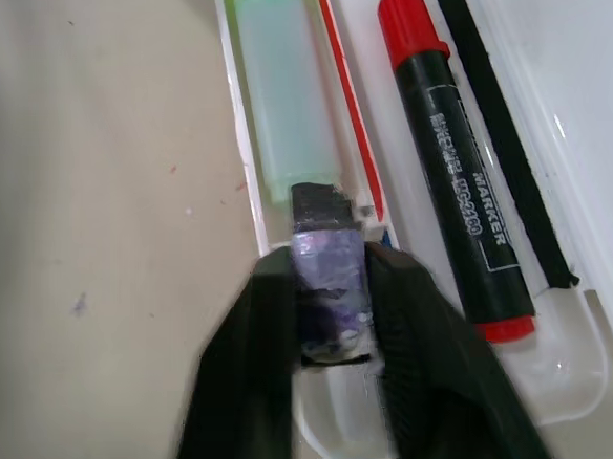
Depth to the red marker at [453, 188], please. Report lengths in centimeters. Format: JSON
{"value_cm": 12.6}
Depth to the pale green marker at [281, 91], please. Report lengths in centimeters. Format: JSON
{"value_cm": 13.8}
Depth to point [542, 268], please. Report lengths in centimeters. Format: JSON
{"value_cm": 13.0}
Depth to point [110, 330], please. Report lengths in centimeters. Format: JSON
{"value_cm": 13.3}
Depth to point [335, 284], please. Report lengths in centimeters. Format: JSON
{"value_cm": 8.8}
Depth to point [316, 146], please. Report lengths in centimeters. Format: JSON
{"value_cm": 13.4}
